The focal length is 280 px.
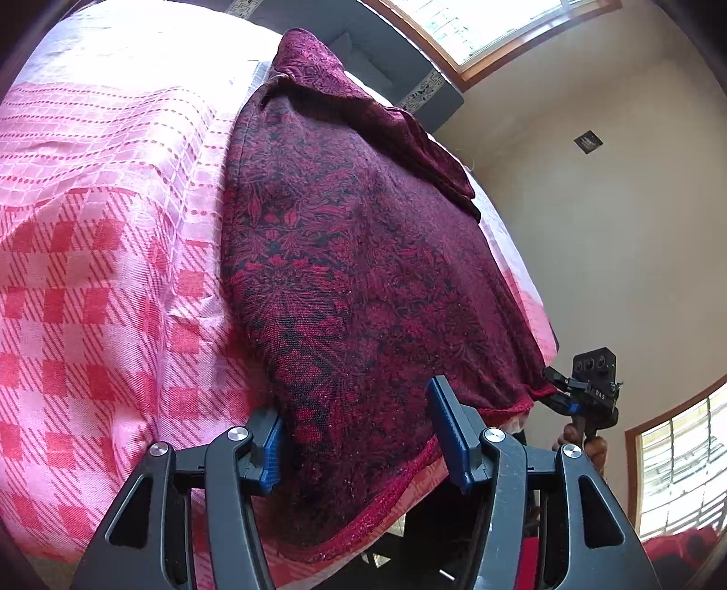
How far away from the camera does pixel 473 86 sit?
1.279m

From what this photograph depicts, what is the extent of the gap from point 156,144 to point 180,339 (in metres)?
0.090

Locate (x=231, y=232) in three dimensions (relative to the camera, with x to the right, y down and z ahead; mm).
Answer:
(-60, -33, 113)

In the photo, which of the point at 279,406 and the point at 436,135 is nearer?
the point at 279,406

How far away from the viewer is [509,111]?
4.717 ft

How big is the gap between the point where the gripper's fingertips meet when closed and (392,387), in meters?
0.019

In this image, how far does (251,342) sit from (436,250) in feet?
0.600

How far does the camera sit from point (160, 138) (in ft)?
0.286

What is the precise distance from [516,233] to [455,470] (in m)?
1.989

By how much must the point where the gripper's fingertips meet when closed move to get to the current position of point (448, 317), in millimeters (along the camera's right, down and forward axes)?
(64, -27, 76)

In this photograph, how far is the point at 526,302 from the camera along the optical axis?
0.562 meters

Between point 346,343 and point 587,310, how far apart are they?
1.769 m

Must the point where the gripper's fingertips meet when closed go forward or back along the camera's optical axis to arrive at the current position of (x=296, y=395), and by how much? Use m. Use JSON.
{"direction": "back", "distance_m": 0.036}

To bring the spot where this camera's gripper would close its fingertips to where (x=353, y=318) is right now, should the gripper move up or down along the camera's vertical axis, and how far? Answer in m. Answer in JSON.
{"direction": "up", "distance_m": 0.029}

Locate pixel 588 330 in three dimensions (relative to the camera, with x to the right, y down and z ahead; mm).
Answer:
(1339, 145, 1276)

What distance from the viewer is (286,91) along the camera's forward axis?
0.659 feet

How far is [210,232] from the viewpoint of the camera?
0.110 metres

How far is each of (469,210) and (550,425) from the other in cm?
161.0

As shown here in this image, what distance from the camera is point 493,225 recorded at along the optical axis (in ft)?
2.309

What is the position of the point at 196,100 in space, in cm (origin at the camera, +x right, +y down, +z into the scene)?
(-11.2, -13.7, 12.3)

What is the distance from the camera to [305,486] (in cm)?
8.8

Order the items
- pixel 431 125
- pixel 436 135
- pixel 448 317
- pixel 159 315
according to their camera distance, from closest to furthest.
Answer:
pixel 159 315 < pixel 448 317 < pixel 431 125 < pixel 436 135

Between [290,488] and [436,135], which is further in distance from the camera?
[436,135]

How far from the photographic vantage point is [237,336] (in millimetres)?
103

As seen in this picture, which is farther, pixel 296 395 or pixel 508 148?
pixel 508 148

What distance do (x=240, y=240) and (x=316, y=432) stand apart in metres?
0.085

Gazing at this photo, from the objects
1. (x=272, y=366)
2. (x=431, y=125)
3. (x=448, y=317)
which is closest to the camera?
(x=272, y=366)
